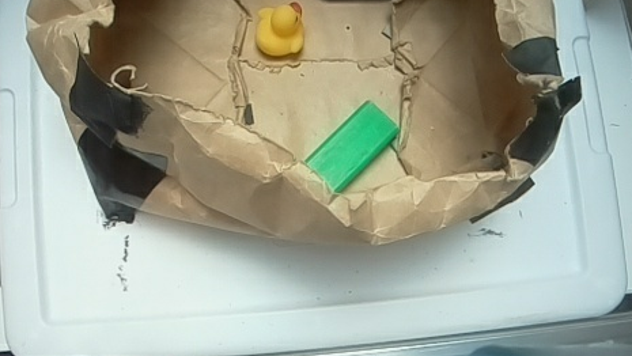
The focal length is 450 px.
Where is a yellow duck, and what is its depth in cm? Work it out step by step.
Position in the image: (280, 27)
Opposite edges: (276, 7), (282, 55)
Size in the image = √((282 - 276)² + (55 - 7)²) = 48 px
Actual size ≈ 2.9 cm
Distance from the camera = focal length × actual size / size in the image = 450 × 2.9 / 48 = 27.2 cm
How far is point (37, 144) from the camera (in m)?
0.303
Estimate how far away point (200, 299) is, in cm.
29.2
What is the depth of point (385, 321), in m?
0.289
